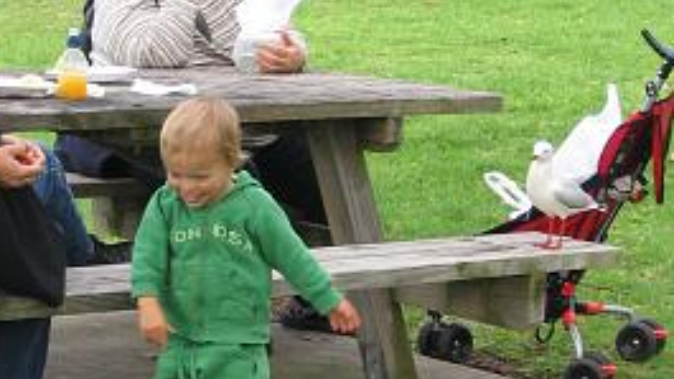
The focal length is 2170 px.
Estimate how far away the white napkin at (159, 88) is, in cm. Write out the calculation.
Opposite edges: (130, 85), (197, 92)
True span ≈ 20.7 cm
Apparent span = √((197 - 130)² + (92 - 85)²) = 67 px
Depth = focal length · true span / apparent span = 2170 · 20.7 / 67 = 670.4 cm
